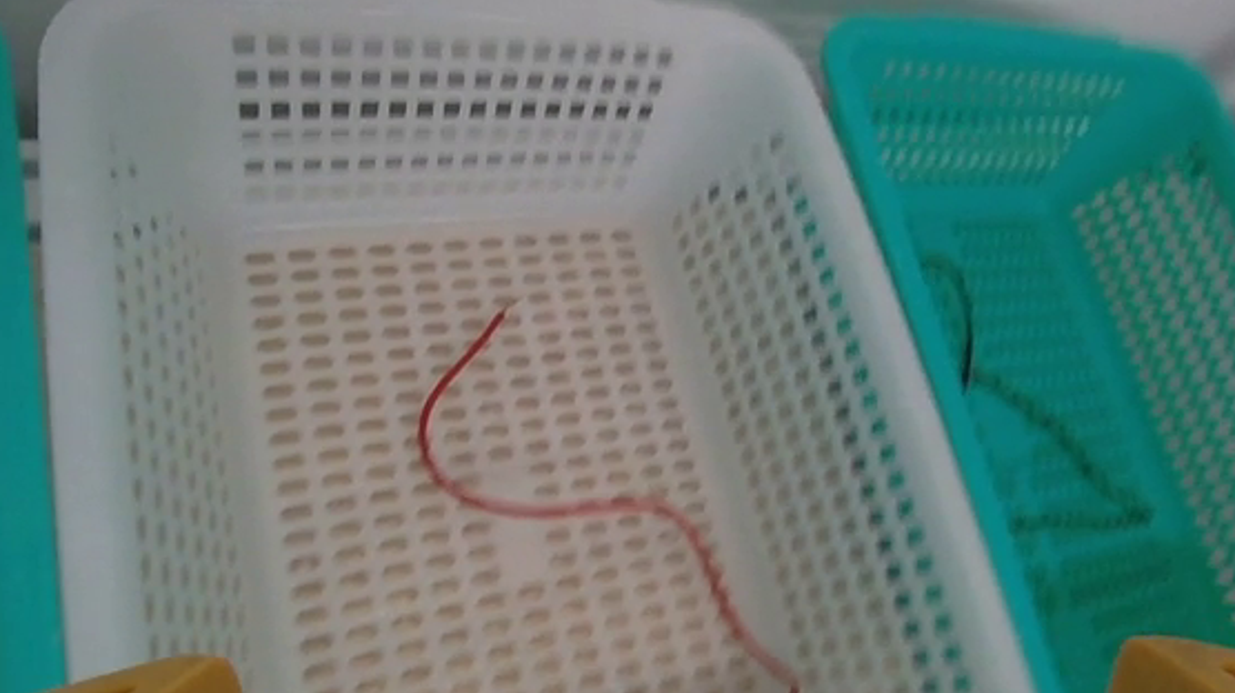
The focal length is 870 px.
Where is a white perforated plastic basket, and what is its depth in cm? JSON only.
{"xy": [403, 1], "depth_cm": 29.5}
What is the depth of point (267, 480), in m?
0.314
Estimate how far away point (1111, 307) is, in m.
0.513
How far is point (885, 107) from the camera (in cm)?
42.8
